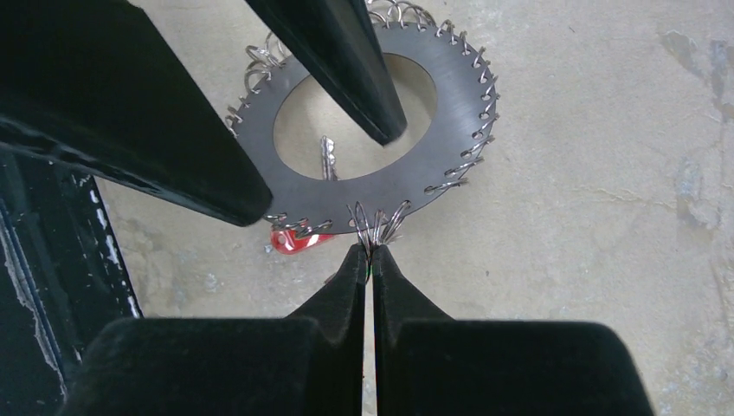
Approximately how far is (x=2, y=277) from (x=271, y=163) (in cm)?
21.4

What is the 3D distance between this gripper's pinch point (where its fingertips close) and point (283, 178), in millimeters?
54

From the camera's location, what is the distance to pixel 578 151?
22.6 cm

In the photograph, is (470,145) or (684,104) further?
(684,104)

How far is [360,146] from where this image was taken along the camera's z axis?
233 millimetres

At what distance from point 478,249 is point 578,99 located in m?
0.11

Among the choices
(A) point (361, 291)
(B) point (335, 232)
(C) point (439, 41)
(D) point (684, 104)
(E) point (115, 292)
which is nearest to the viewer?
(A) point (361, 291)

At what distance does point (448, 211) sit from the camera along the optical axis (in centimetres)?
23.3

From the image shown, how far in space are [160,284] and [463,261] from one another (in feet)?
0.65

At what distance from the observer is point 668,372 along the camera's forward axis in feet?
0.76

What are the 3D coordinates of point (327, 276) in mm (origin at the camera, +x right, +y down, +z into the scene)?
(-30, 40, 240)

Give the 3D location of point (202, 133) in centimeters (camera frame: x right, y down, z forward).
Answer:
(-3.8, -1.8, 8.4)

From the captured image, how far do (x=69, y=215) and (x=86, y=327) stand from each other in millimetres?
74

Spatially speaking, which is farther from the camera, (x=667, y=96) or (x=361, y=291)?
(x=667, y=96)

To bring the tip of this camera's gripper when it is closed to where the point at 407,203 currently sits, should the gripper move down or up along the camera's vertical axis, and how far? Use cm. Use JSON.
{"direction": "up", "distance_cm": 2.0}

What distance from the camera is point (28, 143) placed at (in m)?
0.06

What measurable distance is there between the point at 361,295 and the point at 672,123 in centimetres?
23.6

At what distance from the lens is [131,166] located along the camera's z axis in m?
0.07

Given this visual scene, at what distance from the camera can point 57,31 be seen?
0.199 feet

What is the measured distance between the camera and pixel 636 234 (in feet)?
0.75

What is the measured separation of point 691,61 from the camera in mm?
219

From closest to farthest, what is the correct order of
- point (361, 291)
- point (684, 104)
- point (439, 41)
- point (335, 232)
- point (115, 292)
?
point (361, 291), point (335, 232), point (439, 41), point (684, 104), point (115, 292)

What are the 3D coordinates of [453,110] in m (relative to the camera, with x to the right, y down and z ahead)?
(0.035, -0.046, 0.165)

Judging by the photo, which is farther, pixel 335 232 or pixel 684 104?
pixel 684 104

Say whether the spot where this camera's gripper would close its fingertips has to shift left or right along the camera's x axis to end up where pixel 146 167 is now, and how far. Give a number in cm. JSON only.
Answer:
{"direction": "left", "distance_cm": 4.1}

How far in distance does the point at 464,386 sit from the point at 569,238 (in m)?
0.23

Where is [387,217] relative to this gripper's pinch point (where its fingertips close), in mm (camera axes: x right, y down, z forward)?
(7, -14, 1)
